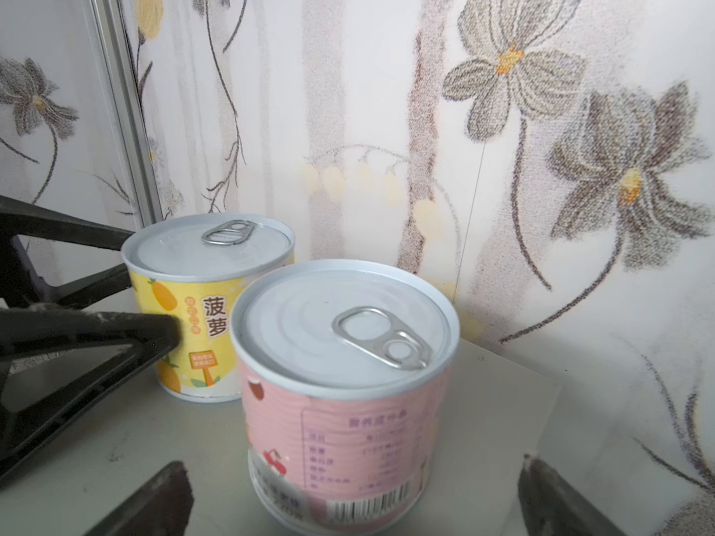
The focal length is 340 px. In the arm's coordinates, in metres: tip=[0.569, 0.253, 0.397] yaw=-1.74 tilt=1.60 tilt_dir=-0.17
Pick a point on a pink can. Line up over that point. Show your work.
Pink can: pixel (345, 338)
Going straight down, the gripper lands at: (351, 482)
Offset right in the image ≈ -0.003 m
Offset up in the image ≈ 0.025 m
Image right, in the arm's axes = (cos(yaw), sin(yaw)) = (cos(-1.74), sin(-1.74)) = (-0.168, -0.986)
Image up, in the arm's axes = (-sin(yaw), cos(yaw)) = (0.986, -0.168)
Move = offset right × image right + offset up × image up = -0.003 × (-0.168, -0.986) + 0.025 × (0.986, -0.168) = (0.025, -0.001) m
Goal = tip + move = (0.569, 0.253) + (0.025, -0.001) = (0.594, 0.252) m
Distance to move = √(0.025² + (-0.001)²) = 0.025 m
Already lined up (within 0.02 m)? 0.025 ≥ 0.02, so no
